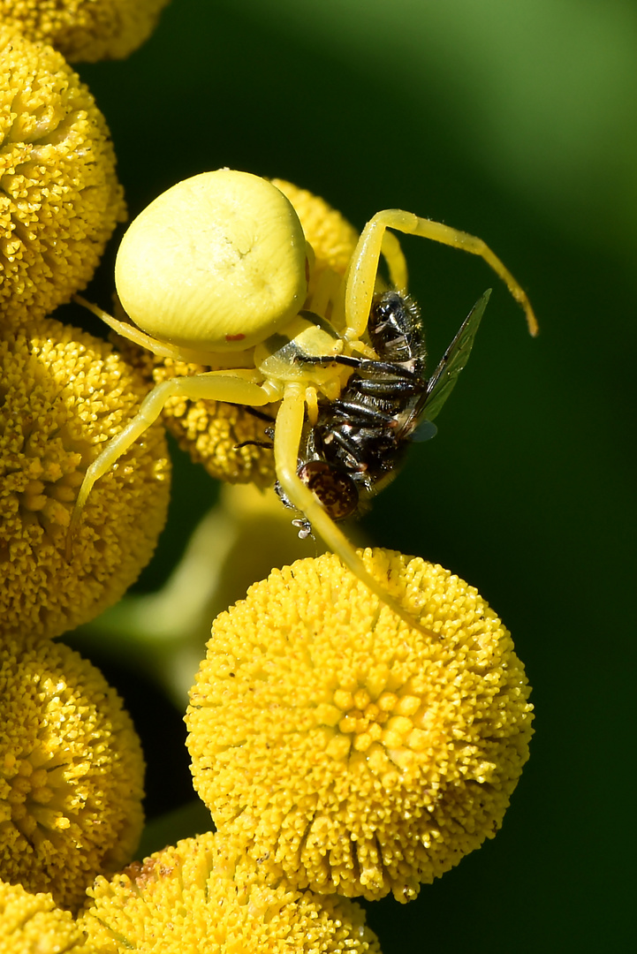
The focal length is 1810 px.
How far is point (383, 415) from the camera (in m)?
0.05
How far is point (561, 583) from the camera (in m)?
0.06
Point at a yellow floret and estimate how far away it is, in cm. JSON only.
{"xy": [360, 725], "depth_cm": 4.4}
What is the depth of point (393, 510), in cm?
5.9
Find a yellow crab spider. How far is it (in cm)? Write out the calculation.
Position in the image: (257, 318)
Opposite edges: (163, 195), (413, 623)
Span in the image = sqrt((413 - 163)^2 + (623 - 195)^2) = 496 px
Physical span: about 1.3 cm
Depth = focal length * physical span / span in the image = 1810 * 1.3 / 496 = 4.7 cm
